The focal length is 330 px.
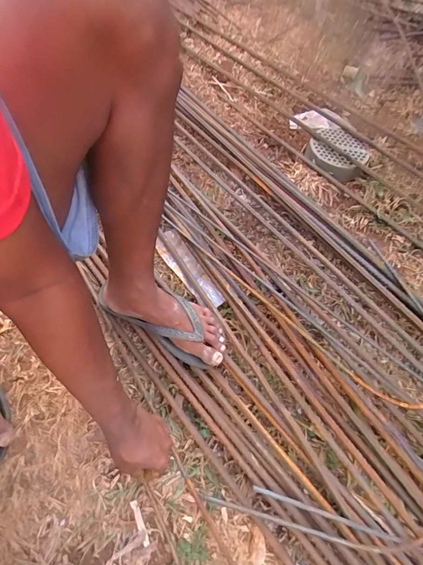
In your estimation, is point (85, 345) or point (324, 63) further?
point (324, 63)

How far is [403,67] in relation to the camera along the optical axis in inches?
47.09

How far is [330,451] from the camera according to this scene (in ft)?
2.016

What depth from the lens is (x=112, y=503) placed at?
22.18 inches

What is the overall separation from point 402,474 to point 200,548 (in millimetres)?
371

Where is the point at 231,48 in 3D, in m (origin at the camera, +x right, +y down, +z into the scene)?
(0.081, -0.942, 1.319)

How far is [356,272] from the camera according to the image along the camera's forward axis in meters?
0.781

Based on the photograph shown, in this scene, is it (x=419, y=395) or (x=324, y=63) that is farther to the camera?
(x=324, y=63)

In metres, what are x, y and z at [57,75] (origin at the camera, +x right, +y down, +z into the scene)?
(-0.132, -0.177, 0.281)

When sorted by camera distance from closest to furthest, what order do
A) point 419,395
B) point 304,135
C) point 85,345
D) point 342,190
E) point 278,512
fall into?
point 85,345, point 278,512, point 419,395, point 342,190, point 304,135

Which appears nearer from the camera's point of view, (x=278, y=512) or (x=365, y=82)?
(x=278, y=512)

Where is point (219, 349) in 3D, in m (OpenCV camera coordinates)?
(0.015, 0.128, 0.627)

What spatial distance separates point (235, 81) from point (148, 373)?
1.041m

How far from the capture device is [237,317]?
2.341ft

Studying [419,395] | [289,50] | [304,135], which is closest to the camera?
[419,395]

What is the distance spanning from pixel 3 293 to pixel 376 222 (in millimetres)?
856

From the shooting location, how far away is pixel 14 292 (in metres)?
0.306

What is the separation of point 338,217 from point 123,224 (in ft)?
2.158

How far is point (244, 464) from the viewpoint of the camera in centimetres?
56.5

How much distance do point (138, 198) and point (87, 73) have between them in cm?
14.9

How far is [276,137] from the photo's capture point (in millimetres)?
1024

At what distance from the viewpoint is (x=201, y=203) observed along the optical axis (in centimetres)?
83.3

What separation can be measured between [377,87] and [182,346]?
121.9 cm
